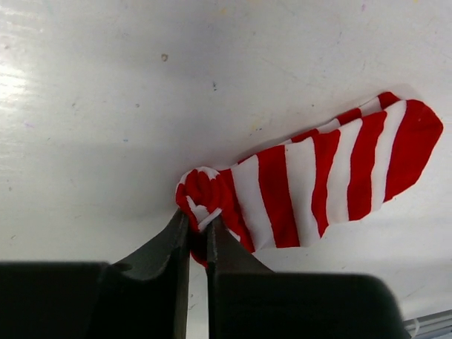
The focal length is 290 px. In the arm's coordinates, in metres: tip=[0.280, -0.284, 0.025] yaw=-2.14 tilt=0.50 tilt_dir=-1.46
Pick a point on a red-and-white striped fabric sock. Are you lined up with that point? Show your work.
Red-and-white striped fabric sock: at (334, 173)
Spot straight below the gripper: (201, 214)
Gap right in the image ≈ 0.089 m
Gap up in the image ≈ 0.002 m
Image right, in the arm's axes = (cos(yaw), sin(yaw)) = (cos(-2.14), sin(-2.14)) = (-0.539, -0.842)
Image up, in the arm's axes = (-sin(yaw), cos(yaw)) = (0.842, -0.539)
Move = gap right × image right + gap up × image up = 0.089 × (-0.539, -0.842) + 0.002 × (0.842, -0.539) = (-0.046, -0.076) m
Target = tip + move = (0.280, -0.284) + (-0.046, -0.076) = (0.234, -0.360) m
Distance to move = √((-0.046)² + (-0.076)²) = 0.089 m
Lined up (within 0.02 m)? 0.089 ≥ 0.02, so no
